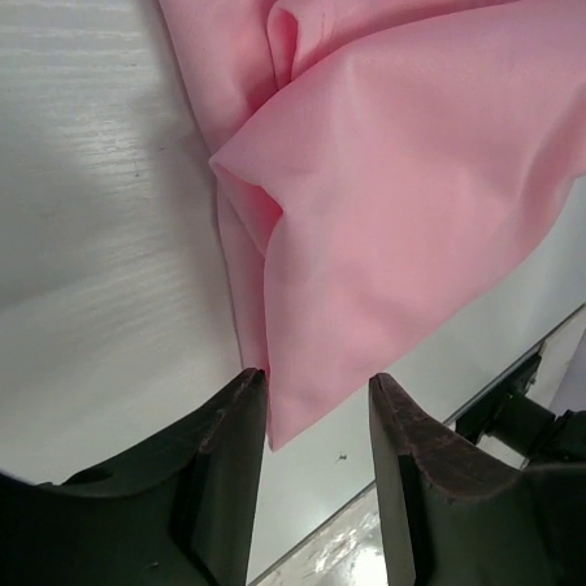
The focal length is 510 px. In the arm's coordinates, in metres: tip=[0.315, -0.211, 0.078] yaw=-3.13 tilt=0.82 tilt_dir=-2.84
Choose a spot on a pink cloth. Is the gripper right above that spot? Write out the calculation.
Pink cloth: pixel (439, 168)
Going straight down, the gripper lands at: (191, 282)
Offset right in the image ≈ 0.103 m
Offset up in the image ≈ 0.022 m
Image right, in the arm's axes = (cos(yaw), sin(yaw)) = (cos(-3.13), sin(-3.13)) = (-1.000, -0.012)
Image up, in the arm's axes = (-sin(yaw), cos(yaw)) = (0.012, -1.000)
Move = offset right * image right + offset up * image up = 0.103 * (-1.000, -0.012) + 0.022 * (0.012, -1.000) = (-0.103, -0.023) m
Goal = tip + move = (0.315, -0.211) + (-0.103, -0.023) = (0.212, -0.234) m
Distance to move = sqrt((-0.103)^2 + (-0.023)^2) = 0.106 m
Lined up (within 0.02 m)? 0.106 >= 0.02, so no
